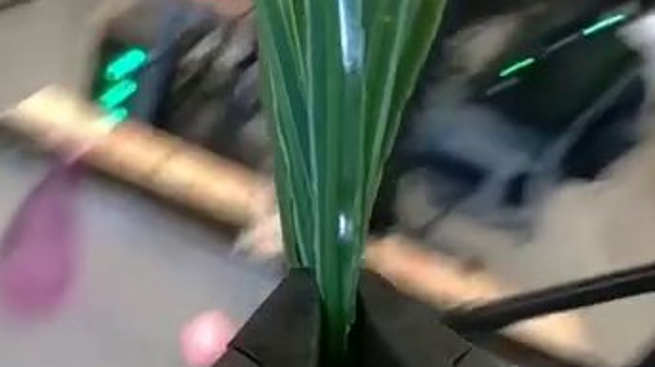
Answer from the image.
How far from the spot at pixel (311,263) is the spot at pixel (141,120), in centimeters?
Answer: 178.1
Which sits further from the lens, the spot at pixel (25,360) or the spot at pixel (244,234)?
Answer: spot at pixel (244,234)
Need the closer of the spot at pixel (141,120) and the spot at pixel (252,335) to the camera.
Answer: spot at pixel (252,335)
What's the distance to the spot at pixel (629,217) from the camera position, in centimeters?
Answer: 396.8
